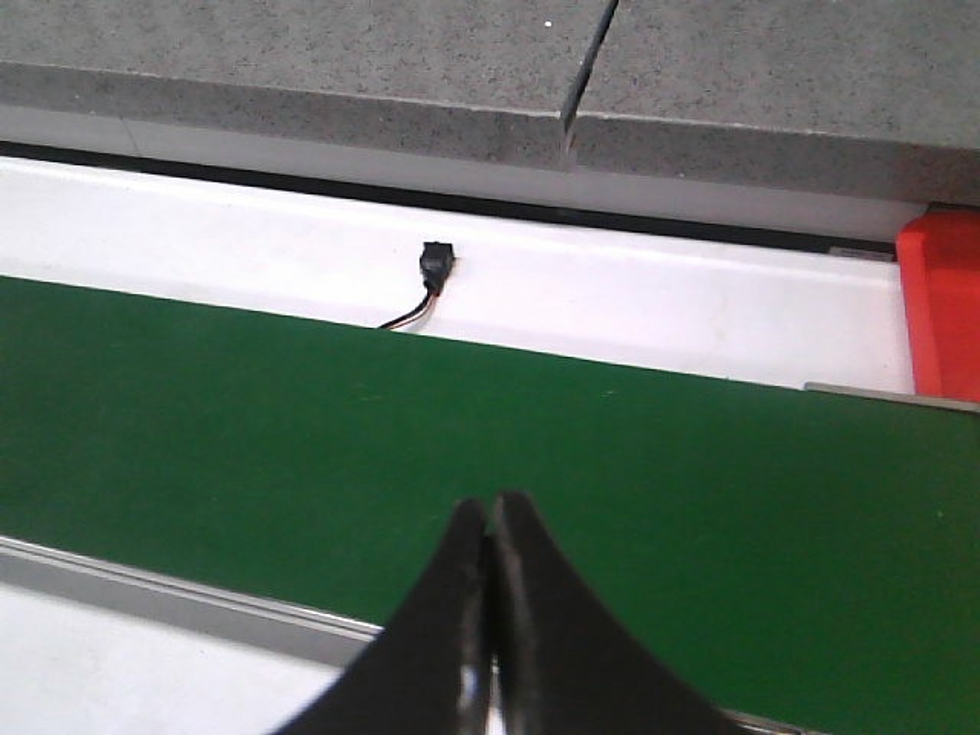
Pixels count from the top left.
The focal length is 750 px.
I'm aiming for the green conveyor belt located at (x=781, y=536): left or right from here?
right
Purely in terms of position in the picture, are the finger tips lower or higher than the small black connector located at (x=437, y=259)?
lower
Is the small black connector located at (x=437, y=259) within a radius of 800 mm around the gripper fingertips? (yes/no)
yes
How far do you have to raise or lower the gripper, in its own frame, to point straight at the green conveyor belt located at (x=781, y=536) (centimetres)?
11 cm down
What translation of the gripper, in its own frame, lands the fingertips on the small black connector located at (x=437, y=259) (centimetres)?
4 cm left, then 5 cm down, then 39 cm forward
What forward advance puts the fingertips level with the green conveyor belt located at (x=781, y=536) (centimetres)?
16 cm
